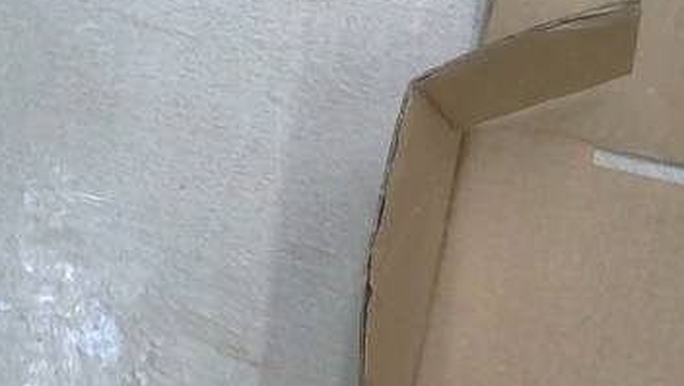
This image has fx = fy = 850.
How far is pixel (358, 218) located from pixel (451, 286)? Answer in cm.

2.5 cm

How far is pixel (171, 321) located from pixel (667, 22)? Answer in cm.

12.5 cm

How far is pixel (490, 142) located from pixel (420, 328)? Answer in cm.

4.3 cm

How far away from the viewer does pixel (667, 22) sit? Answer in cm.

18.1 cm

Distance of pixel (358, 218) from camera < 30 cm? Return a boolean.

true

